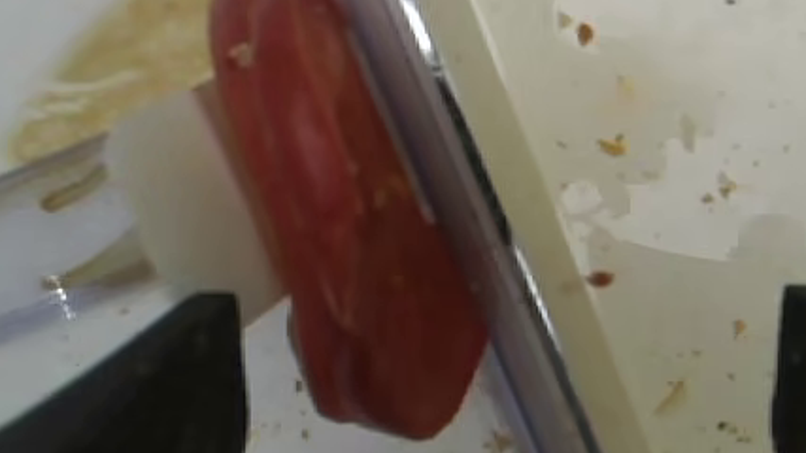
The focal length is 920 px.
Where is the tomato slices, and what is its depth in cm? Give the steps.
Pixel: (348, 227)
Opposite edges: (259, 220), (406, 172)
Span in pixels = sqrt((406 - 259)^2 + (220 - 172)^2) = 155 px
Real span: about 2.6 cm
Distance = focal length * real span / span in pixels = 920 * 2.6 / 155 = 15.4 cm
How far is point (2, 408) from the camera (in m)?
0.211
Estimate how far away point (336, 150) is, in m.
0.145
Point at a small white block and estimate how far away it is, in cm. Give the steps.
Pixel: (187, 202)
Opposite edges: (138, 234), (245, 196)
Span in pixels = sqrt((245 - 138)^2 + (234 - 196)^2) = 114 px
Real span: about 1.9 cm
Distance = focal length * real span / span in pixels = 920 * 1.9 / 114 = 15.3 cm
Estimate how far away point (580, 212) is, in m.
0.202
